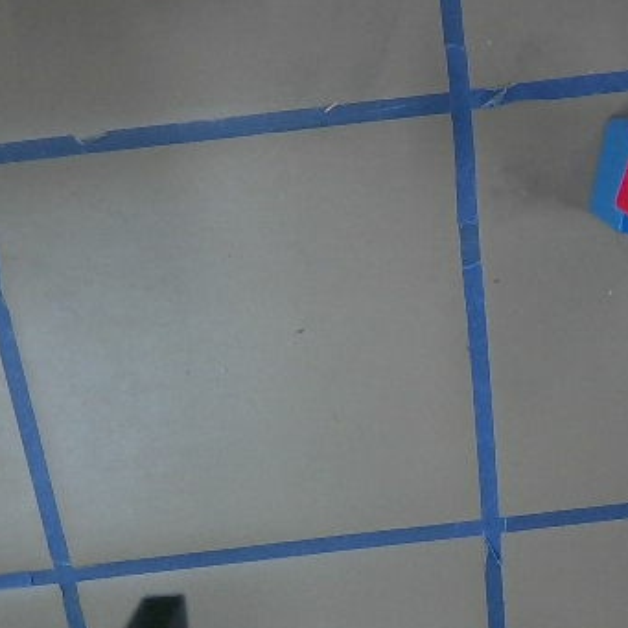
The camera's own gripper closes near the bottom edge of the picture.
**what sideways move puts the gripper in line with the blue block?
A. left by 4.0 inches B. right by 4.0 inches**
B. right by 4.0 inches

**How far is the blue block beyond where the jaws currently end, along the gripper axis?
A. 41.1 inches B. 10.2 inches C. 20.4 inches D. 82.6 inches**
B. 10.2 inches

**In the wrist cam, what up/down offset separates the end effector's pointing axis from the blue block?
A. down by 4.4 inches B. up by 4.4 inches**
B. up by 4.4 inches

